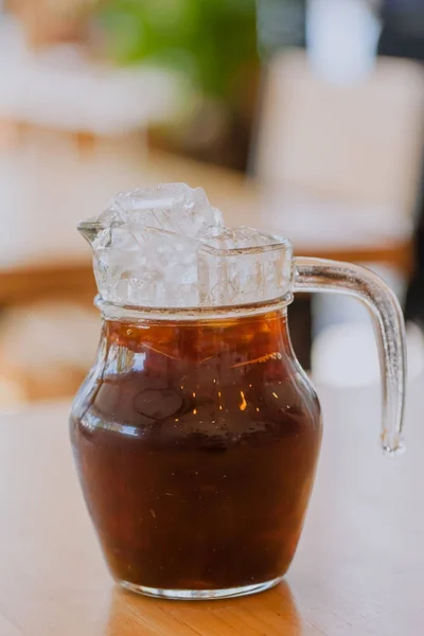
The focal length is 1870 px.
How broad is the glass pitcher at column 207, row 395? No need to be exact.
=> 11 cm.
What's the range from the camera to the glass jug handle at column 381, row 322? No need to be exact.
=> 68 cm.
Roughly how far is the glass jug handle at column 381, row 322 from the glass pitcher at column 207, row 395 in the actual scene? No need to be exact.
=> 8 cm.
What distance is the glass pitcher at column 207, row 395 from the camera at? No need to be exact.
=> 64 cm.
